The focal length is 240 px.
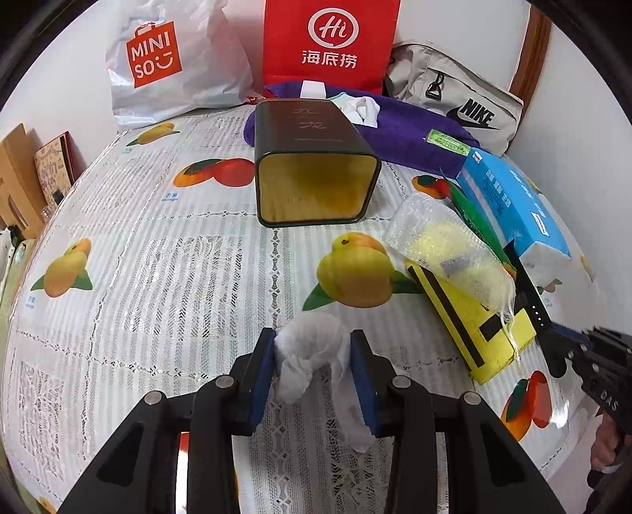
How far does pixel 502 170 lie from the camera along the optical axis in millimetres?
187

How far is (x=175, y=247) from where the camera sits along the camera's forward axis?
154 millimetres

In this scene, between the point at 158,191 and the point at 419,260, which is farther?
the point at 158,191

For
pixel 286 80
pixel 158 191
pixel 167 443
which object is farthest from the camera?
pixel 286 80

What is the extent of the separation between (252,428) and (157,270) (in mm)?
130

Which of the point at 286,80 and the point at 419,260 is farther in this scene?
the point at 286,80

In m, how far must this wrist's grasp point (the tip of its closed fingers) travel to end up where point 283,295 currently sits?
0.03

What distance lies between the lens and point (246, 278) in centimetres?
14.8

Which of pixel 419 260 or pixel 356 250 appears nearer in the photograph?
pixel 419 260

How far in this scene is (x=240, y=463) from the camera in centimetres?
8.8

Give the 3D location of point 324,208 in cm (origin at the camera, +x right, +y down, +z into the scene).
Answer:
(0.9, -4.7, 16.9)

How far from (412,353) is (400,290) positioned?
0.145ft

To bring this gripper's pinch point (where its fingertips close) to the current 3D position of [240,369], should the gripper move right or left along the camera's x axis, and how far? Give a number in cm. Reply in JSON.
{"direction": "left", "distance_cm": 2.6}

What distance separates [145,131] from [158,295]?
0.32 meters

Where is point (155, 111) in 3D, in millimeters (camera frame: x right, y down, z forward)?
(-252, -262, 262)

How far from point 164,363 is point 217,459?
0.09 metres

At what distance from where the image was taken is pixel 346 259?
6.48 inches

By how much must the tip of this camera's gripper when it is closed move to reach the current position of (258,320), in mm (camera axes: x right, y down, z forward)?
(-30, -9, 2)

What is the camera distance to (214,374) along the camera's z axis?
0.11 meters

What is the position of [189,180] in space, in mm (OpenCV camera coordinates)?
(-117, -89, 198)

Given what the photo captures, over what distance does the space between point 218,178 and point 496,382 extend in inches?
11.11

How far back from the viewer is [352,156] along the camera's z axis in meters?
0.13

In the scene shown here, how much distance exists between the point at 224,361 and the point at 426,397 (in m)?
0.10

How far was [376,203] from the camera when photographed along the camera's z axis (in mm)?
204

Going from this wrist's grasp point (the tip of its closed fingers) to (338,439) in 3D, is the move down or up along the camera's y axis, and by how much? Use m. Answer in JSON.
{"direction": "down", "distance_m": 0.047}

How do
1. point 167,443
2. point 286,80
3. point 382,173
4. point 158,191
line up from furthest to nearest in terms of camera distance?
1. point 286,80
2. point 382,173
3. point 158,191
4. point 167,443

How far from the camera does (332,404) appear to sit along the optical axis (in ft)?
0.36
